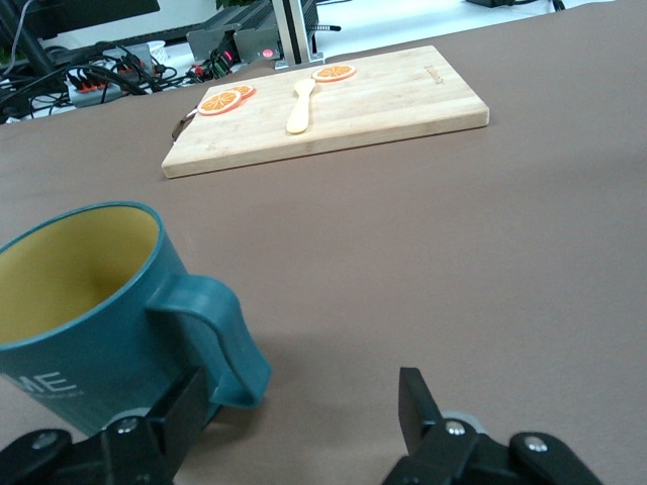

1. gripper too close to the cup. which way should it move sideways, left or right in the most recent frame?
right
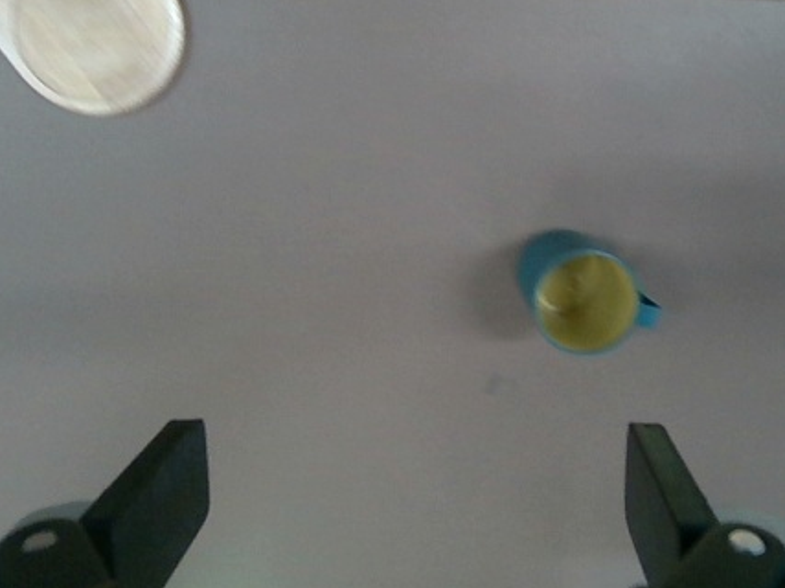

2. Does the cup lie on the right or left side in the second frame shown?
right
